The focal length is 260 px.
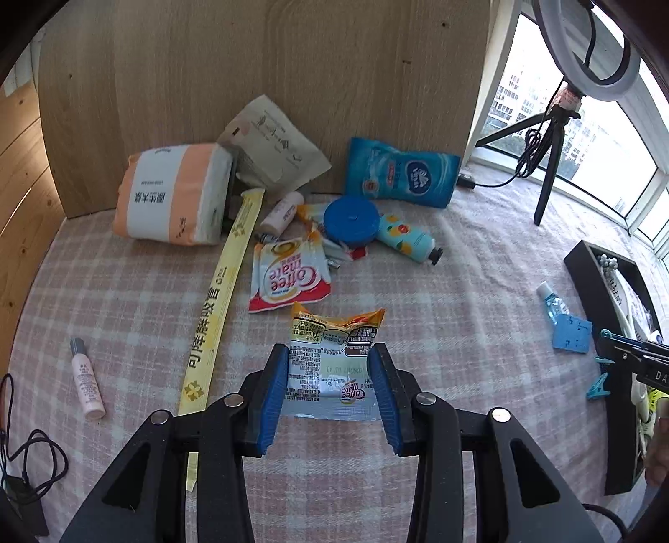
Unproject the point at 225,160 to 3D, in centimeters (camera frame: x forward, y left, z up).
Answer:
(19.0, 9.0, 10.6)

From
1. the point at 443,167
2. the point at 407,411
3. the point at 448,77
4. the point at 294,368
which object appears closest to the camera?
the point at 407,411

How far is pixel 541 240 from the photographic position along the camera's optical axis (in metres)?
0.269

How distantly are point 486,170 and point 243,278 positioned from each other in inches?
16.24

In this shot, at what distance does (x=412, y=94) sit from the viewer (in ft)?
0.603

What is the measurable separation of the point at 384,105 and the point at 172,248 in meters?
0.241

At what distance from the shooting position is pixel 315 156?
211mm

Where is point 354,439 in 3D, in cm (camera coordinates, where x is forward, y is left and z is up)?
(14.1, -1.5, -9.9)

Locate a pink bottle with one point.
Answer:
(85, 380)

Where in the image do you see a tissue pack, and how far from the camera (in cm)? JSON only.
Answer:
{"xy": [175, 196], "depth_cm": 16.8}

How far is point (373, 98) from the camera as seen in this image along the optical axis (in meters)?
0.189

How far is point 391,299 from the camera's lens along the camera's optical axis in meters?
0.200

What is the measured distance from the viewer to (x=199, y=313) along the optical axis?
17.9cm

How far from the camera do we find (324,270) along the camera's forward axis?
0.191 metres

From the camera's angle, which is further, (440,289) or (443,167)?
(443,167)

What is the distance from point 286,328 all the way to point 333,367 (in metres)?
0.073

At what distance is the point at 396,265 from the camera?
21.8cm

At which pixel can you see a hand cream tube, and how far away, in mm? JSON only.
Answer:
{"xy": [407, 238], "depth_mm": 213}

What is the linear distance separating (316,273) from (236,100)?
7.03 inches

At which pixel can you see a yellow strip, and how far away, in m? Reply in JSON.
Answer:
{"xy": [221, 300], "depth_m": 0.169}

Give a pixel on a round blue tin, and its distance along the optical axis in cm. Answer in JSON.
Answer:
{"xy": [351, 221], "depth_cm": 21.5}

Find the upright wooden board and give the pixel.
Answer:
(251, 62)

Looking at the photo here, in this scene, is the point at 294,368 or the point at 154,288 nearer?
the point at 294,368
